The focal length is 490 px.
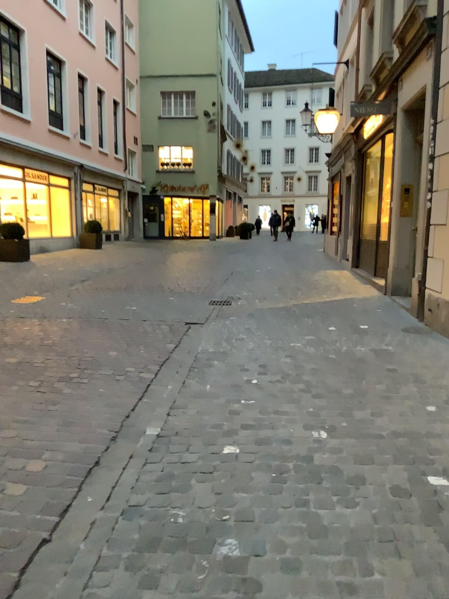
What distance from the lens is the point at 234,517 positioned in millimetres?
2078

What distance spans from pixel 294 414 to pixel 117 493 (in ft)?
4.28

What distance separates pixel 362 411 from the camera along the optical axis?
3162 millimetres

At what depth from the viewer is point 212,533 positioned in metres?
1.98

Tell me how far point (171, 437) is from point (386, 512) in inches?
48.9

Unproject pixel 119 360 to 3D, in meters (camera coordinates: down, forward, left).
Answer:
(0.57, 4.20, 0.89)

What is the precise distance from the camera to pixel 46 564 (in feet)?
5.97

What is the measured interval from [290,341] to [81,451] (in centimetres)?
264

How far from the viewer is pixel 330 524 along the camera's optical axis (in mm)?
2029

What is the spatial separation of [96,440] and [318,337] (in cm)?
280

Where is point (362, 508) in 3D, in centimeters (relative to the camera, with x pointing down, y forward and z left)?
(93, 214, -60)

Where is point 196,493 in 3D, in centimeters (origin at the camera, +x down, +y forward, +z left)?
(92, 226, 12)

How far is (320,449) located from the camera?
8.78ft

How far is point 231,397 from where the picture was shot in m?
3.45

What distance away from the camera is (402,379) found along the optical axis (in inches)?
148

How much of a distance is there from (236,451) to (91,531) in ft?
2.95

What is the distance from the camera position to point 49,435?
9.17 ft
